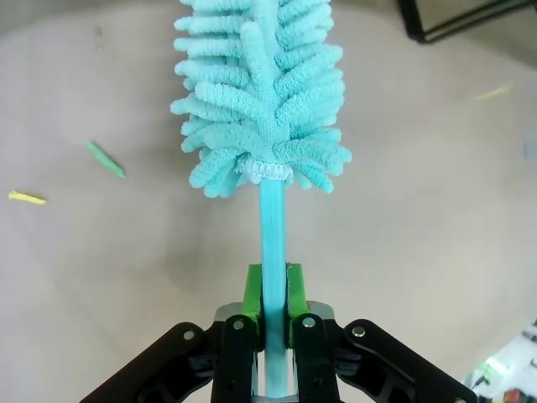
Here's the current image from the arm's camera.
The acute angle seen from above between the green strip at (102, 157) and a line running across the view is 44°.
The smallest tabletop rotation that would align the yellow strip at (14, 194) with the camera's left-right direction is 11°.
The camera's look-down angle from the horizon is 72°.
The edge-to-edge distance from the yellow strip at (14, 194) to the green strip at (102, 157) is 1.8 inches.
